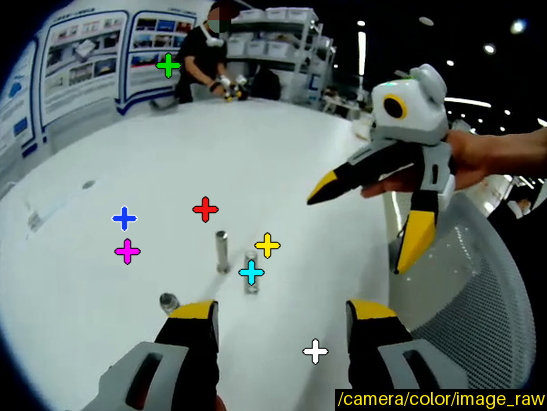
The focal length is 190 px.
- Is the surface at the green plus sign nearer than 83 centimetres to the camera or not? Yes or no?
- No
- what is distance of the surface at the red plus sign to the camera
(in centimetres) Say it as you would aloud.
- Twenty-nine centimetres
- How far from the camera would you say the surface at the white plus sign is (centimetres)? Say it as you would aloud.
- Fifteen centimetres
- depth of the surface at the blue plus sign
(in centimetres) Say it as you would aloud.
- Twenty-four centimetres
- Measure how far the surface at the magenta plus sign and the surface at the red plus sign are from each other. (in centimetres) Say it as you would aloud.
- Fourteen centimetres
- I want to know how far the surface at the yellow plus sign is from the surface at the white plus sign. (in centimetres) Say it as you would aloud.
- Fifteen centimetres
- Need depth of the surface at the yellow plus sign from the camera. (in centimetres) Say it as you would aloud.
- Twenty-five centimetres
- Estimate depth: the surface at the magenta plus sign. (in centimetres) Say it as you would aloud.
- Twenty centimetres
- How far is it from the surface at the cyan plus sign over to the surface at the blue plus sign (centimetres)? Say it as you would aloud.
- Twenty-two centimetres
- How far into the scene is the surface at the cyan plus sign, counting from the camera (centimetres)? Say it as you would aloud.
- Twenty-one centimetres
